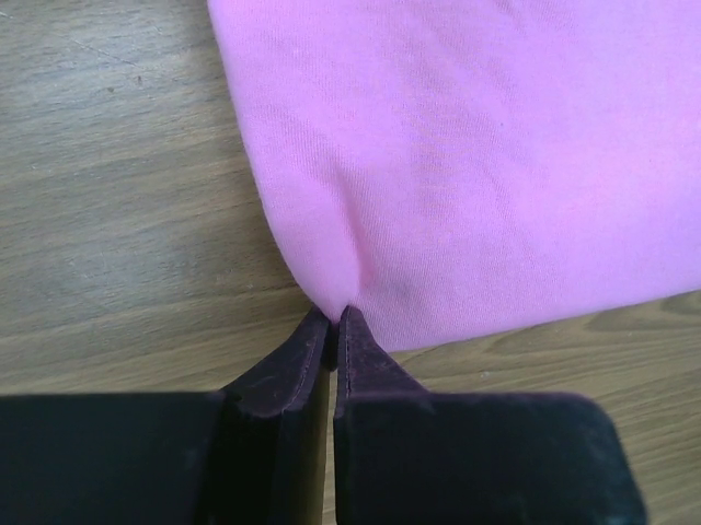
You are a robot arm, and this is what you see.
nearest to cam (the spot at pixel (643, 118)|the spot at pixel (36, 118))	the spot at pixel (36, 118)
the spot at pixel (432, 135) camera distance	4.9 in
the spot at pixel (643, 118)–the spot at pixel (1, 382) distance	8.8 in
distance camera to the spot at pixel (182, 370)	5.9 in
the spot at pixel (536, 173) observed depth	5.3 in
distance camera to the spot at pixel (508, 153)	5.1 in
the spot at pixel (1, 382) camera range	5.5 in
Euclidean the spot at pixel (508, 153)–the spot at pixel (182, 370)	5.1 in
